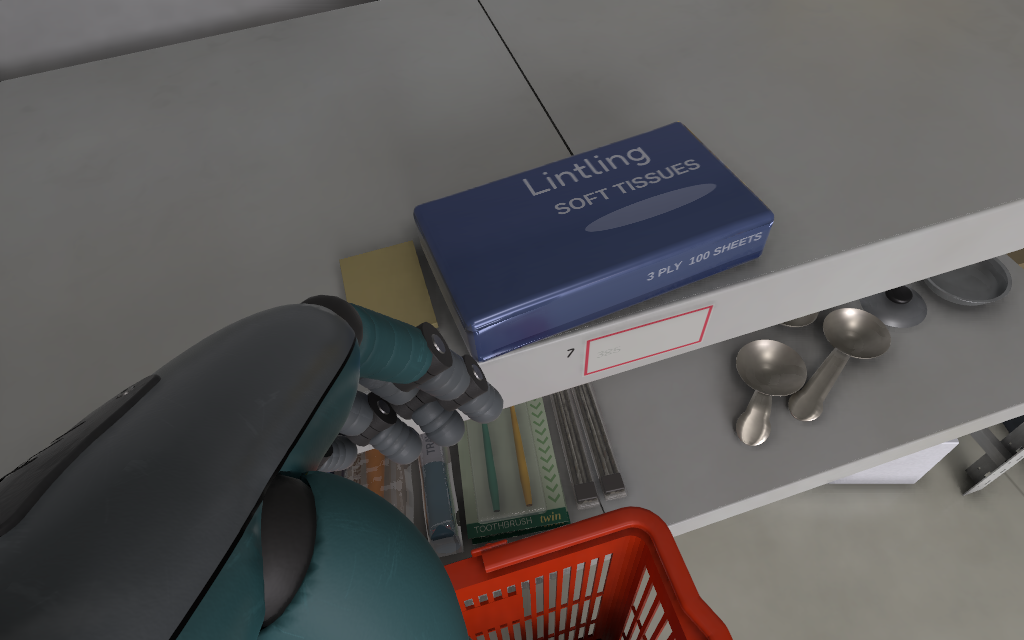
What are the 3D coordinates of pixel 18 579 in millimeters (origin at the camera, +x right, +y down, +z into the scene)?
(-52, 27, 65)

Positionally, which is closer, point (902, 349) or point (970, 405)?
point (970, 405)

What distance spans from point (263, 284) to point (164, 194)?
14.3 cm

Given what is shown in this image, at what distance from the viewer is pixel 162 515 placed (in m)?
0.08

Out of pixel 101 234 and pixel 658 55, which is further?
pixel 658 55

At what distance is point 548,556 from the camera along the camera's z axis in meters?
0.49

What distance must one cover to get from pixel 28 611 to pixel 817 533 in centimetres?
126.7

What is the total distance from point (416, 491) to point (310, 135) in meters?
0.47

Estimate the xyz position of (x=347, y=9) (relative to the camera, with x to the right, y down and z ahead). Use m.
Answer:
(-0.172, -0.325, 0.647)

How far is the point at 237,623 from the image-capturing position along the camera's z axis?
0.08 metres

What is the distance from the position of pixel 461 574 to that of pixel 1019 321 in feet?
2.92

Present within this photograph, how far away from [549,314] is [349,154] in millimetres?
246

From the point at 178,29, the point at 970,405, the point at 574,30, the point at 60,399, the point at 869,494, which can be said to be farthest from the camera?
the point at 869,494

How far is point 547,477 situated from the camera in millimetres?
777

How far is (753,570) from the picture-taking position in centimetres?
108.8

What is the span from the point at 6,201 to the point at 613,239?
0.48m

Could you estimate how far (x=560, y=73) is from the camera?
545mm

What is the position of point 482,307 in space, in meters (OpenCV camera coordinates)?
(-0.016, -0.007, 0.337)

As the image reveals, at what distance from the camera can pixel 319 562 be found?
0.09 m

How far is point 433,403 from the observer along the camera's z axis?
0.700 feet

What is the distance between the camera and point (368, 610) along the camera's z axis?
0.09m

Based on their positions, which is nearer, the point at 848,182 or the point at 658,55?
the point at 848,182

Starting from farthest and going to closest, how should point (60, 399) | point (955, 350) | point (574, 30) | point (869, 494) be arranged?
point (869, 494), point (955, 350), point (574, 30), point (60, 399)
